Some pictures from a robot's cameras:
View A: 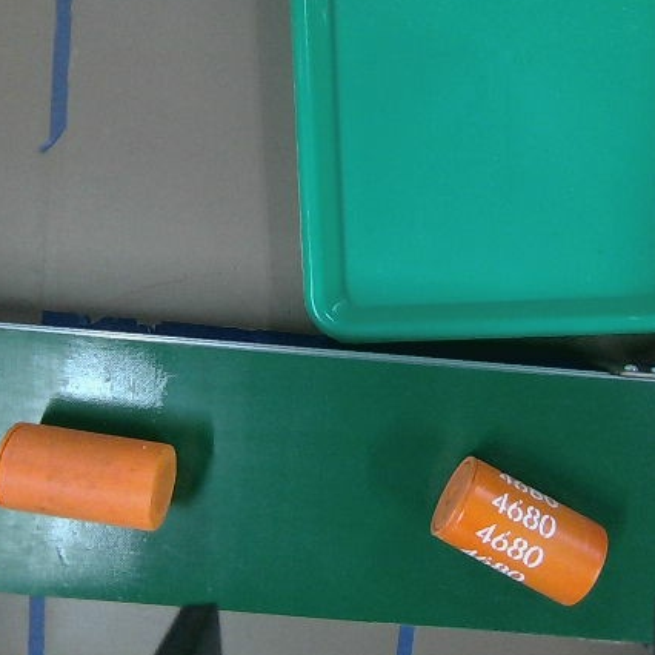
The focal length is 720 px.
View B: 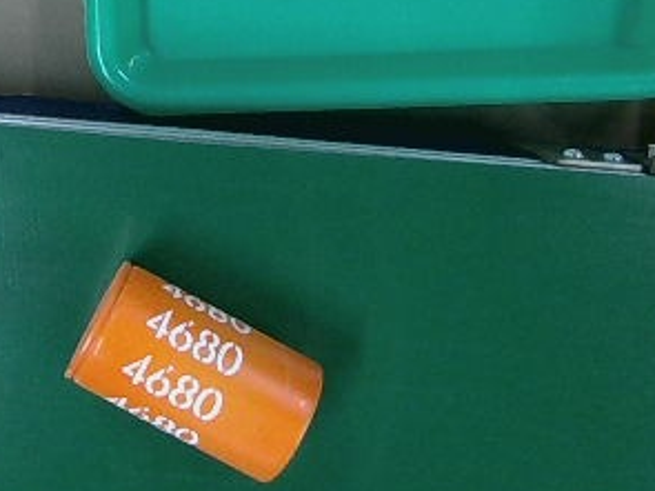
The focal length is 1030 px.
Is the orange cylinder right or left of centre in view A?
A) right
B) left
A
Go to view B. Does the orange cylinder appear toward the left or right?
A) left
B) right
A
